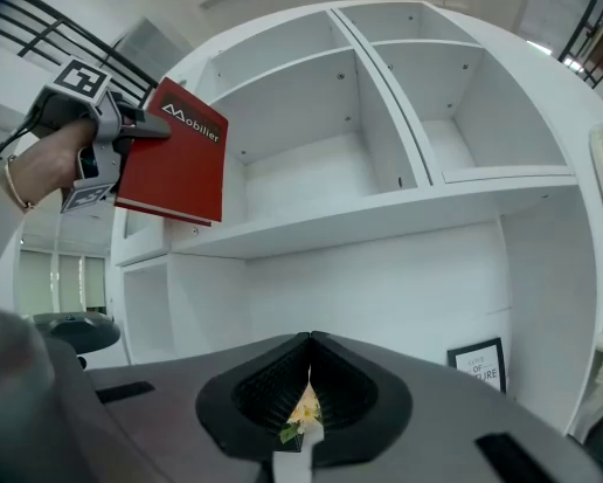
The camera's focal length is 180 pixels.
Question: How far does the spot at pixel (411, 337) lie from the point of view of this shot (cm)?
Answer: 33 cm.

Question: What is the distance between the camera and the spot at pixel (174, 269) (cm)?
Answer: 28 cm.

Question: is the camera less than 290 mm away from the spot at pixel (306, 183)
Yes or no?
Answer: No.

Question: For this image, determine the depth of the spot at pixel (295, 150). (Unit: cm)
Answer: 50 cm.

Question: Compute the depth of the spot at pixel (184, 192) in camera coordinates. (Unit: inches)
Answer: 10 in.

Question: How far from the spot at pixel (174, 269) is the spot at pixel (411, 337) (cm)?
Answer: 51 cm.

